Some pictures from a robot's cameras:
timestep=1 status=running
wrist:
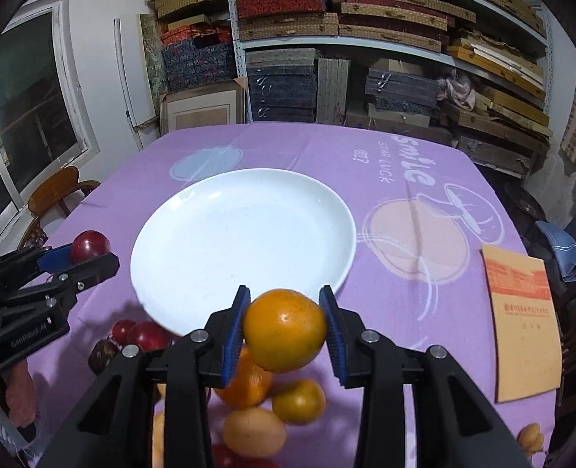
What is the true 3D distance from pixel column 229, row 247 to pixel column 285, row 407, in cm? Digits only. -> 18.9
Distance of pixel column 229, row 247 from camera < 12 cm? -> No.
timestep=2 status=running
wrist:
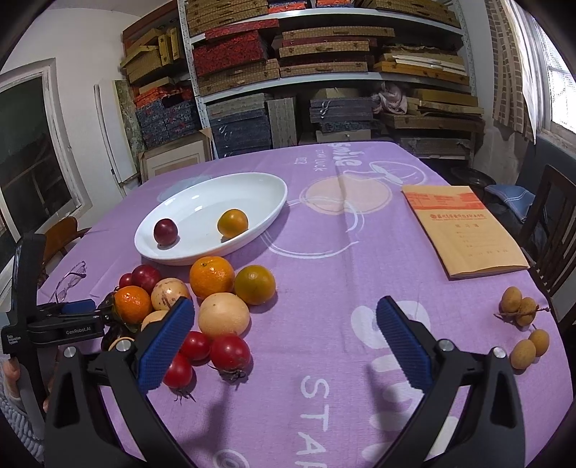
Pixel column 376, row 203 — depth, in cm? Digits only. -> 32.6
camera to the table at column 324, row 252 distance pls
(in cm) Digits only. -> 25.4
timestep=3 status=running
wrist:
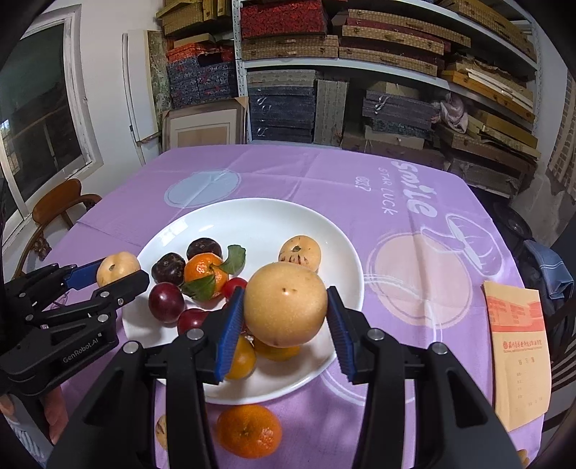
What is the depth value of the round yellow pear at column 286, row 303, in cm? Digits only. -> 9.7
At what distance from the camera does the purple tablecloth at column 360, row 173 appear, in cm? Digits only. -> 44.8
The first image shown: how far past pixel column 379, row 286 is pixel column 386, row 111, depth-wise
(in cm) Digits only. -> 80.4
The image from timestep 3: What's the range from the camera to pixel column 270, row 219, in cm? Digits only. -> 29.9
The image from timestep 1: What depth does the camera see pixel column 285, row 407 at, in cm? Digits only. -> 12.9
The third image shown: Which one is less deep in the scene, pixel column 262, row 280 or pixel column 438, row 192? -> pixel column 262, row 280
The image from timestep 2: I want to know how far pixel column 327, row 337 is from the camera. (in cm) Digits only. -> 16.8
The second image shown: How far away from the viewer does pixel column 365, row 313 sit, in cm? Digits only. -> 18.0
